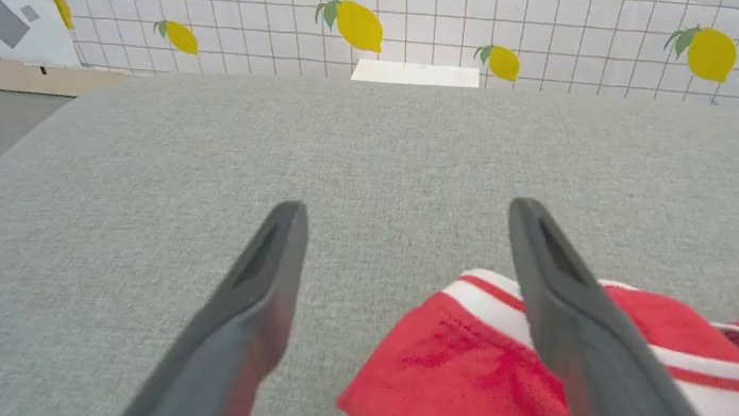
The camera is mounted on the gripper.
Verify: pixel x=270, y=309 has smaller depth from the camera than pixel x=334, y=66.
Yes
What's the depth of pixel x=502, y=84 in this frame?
About 35.8 inches
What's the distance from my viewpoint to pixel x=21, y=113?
About 42.3 inches
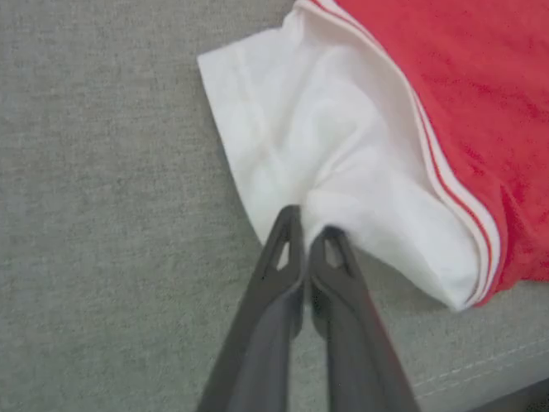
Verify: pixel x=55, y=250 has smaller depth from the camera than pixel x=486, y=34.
Yes
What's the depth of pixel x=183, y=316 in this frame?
About 5.8 inches
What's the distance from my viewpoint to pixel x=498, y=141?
About 7.2 inches
